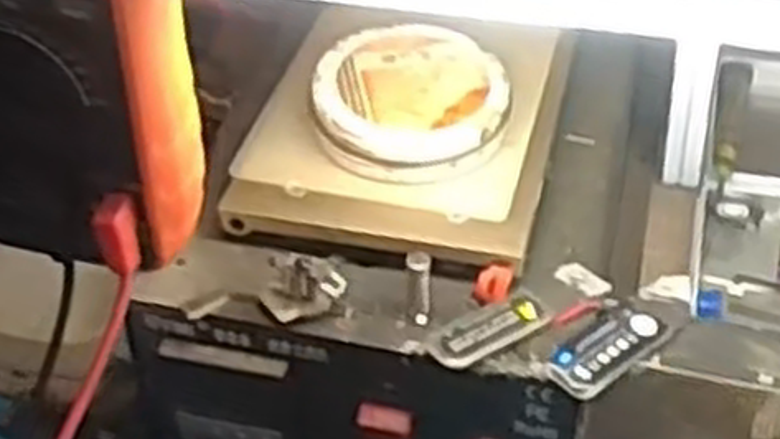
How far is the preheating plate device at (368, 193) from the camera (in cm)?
47.6
